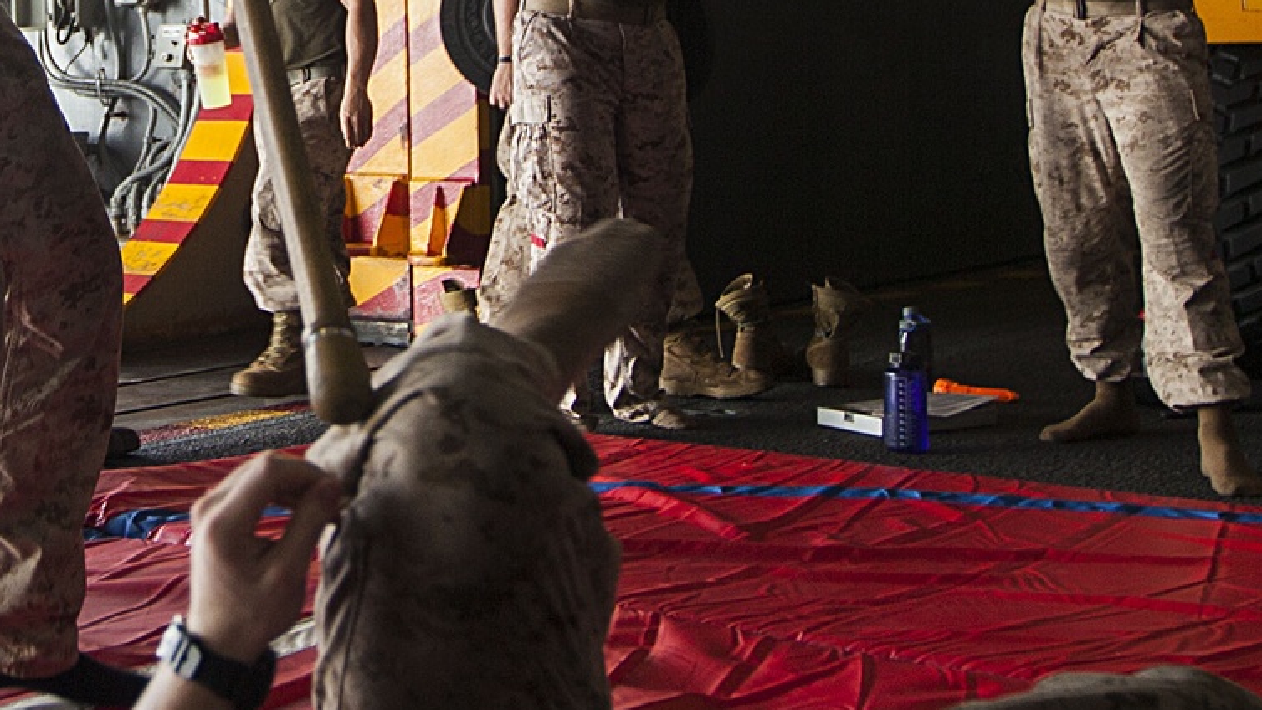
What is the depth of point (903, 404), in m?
4.184
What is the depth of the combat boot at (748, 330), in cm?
515.6
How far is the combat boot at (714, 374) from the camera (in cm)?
506.6
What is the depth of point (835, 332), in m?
5.121
